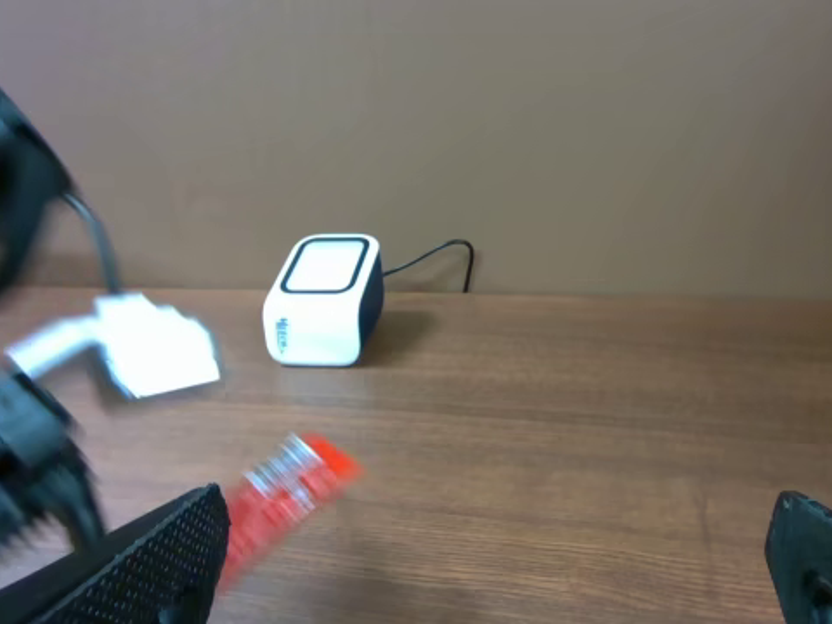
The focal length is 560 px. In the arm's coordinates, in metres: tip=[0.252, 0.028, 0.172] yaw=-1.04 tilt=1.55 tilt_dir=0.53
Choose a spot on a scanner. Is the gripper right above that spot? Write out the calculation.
Scanner: pixel (323, 299)
Where the gripper would land: below the image
Offset right in the image ≈ -0.161 m
Offset up in the image ≈ 0.382 m
Image right, in the arm's axes = (cos(yaw), sin(yaw)) = (cos(-1.04), sin(-1.04)) = (0.506, -0.862)
Image up, in the arm's axes = (-sin(yaw), cos(yaw)) = (0.862, 0.506)
Move = offset right × image right + offset up × image up = -0.161 × (0.506, -0.862) + 0.382 × (0.862, 0.506) = (0.248, 0.332) m
New position = tip + move = (0.252, 0.028) + (0.248, 0.332) = (0.500, 0.360) m
Distance to move = √(0.248² + 0.332²) = 0.414 m
Lined up (within 0.02 m)? 0.414 ≥ 0.02, so no
